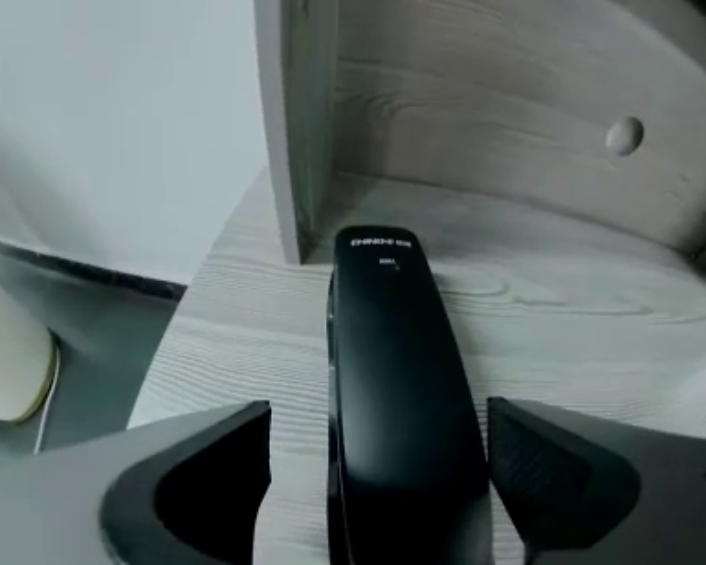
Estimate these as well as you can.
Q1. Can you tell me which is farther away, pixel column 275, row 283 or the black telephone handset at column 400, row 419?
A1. pixel column 275, row 283

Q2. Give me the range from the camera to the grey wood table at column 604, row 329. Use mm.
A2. 181

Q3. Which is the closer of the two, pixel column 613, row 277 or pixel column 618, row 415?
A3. pixel column 618, row 415

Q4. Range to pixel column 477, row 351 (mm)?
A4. 168

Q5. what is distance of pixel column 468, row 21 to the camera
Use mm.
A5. 152

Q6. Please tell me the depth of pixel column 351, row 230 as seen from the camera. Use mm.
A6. 154

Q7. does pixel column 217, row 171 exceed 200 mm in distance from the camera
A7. Yes.

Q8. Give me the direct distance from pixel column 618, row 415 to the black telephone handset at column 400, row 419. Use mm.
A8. 179

